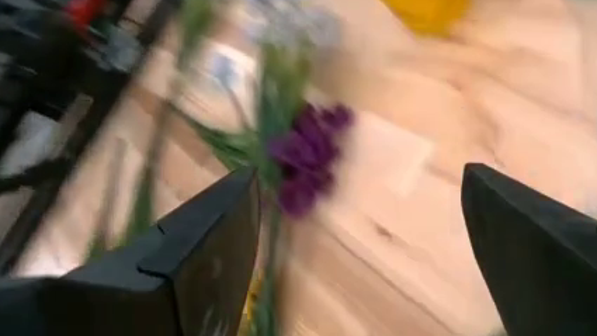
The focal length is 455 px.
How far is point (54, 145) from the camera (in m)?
0.682
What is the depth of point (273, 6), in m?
0.510
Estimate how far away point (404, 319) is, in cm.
27.8
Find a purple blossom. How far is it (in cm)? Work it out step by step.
Position in the image: (308, 154)
Edges: (288, 213), (321, 107)
Size in pixels = √((321 − 288)² + (213 − 107)²) = 111 px
Real size ≈ 9.3 cm
Depth = focal length × real size / size in pixels = 455 × 9.3 / 111 = 38.1 cm
